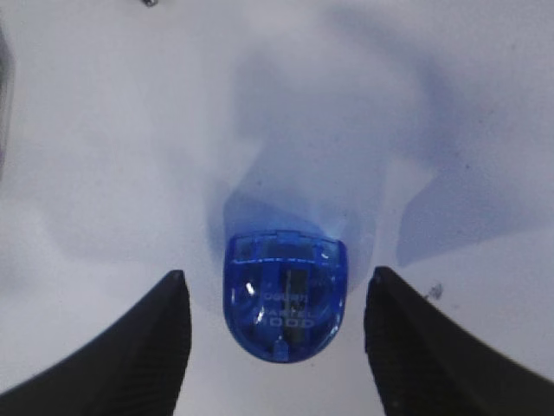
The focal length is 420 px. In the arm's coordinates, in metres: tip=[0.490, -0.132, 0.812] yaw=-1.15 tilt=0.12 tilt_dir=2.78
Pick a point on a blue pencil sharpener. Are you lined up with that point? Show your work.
Blue pencil sharpener: at (285, 295)
Where the gripper would land: (274, 276)
Error right in the image ≈ 0.003 m
Error up in the image ≈ -0.006 m
Image right, in the arm's axes = (cos(yaw), sin(yaw)) = (cos(-1.15), sin(-1.15)) = (0.408, -0.913)
Image up, in the arm's axes = (-sin(yaw), cos(yaw)) = (0.913, 0.408)
Move = error right · image right + error up · image up = 0.003 · (0.408, -0.913) + (-0.006) · (0.913, 0.408) = (-0.004, -0.005) m
Goal = tip + move = (0.490, -0.132) + (-0.004, -0.005) = (0.486, -0.137) m
Distance to move = √((-0.004)² + (-0.005)²) = 0.006 m
Lined up (within 0.02 m)? 0.006 < 0.02, so yes
